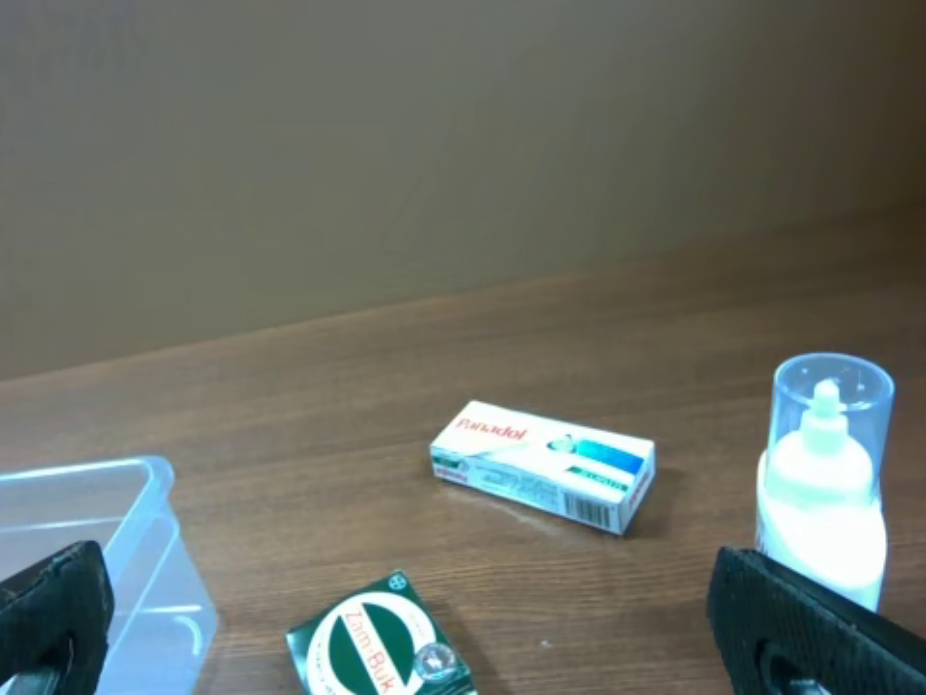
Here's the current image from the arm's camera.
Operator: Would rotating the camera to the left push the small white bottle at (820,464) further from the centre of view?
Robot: Yes.
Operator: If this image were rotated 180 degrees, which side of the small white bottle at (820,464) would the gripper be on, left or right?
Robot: Right.
